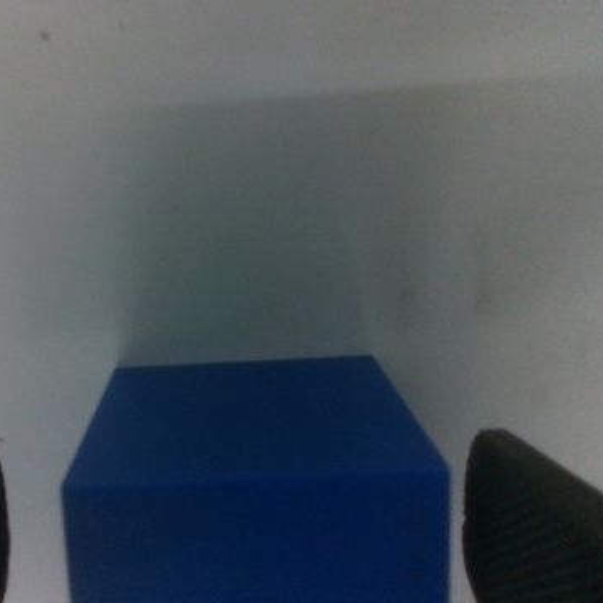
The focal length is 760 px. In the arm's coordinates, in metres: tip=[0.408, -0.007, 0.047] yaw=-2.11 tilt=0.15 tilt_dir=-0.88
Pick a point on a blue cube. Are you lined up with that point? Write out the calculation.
Blue cube: at (255, 483)
Going straight down, the gripper lands at: (234, 499)
Offset right in the picture: about 0.003 m
Offset up in the picture: about 0.009 m
Picture right, in the arm's axes = (cos(yaw), sin(yaw)) = (cos(-2.11), sin(-2.11)) = (-0.513, -0.858)
Picture up, in the arm's axes = (-sin(yaw), cos(yaw)) = (0.858, -0.513)
Move = offset right * picture right + offset up * picture up = 0.003 * (-0.513, -0.858) + 0.009 * (0.858, -0.513) = (0.006, -0.007) m
New position = tip + move = (0.408, -0.007) + (0.006, -0.007) = (0.414, -0.014) m
Distance to move = sqrt(0.006^2 + (-0.007)^2) = 0.009 m
Lined up (within 0.02 m)? 0.009 < 0.02, so yes
